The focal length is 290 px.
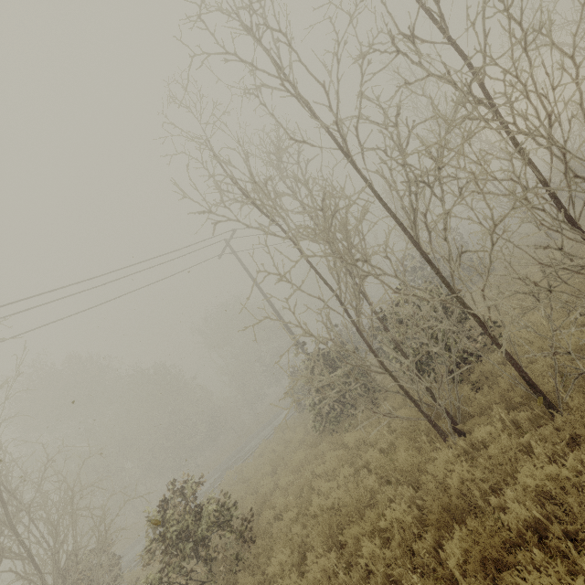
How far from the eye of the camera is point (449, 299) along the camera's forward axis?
9000 mm

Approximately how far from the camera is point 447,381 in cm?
713

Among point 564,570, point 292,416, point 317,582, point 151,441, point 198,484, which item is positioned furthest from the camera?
point 151,441

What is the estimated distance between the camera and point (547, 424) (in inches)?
210

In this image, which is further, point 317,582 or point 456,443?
point 456,443

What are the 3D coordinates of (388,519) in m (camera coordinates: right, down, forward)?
(1.66, 3.94, 5.07)

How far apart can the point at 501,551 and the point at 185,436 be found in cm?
3155

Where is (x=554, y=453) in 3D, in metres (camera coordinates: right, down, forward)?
(3.98, 2.45, 4.45)

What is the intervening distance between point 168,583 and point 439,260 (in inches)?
694

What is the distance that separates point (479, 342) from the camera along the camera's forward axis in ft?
31.1

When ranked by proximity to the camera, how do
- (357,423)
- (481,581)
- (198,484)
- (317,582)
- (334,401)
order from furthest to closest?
(334,401) > (357,423) > (198,484) > (317,582) > (481,581)

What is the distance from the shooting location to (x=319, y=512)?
278 inches

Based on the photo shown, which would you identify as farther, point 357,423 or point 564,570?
point 357,423

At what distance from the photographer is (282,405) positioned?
34.2 metres

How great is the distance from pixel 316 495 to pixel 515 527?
5.41 metres

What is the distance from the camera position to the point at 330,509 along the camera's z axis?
23.4 feet

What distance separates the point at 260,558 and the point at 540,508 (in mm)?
6277

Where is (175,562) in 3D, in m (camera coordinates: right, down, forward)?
(-3.06, 7.03, 7.62)

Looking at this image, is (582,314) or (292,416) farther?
(292,416)

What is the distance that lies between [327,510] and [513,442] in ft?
15.1

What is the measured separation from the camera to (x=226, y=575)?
7.18 meters

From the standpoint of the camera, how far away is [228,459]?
23781 mm
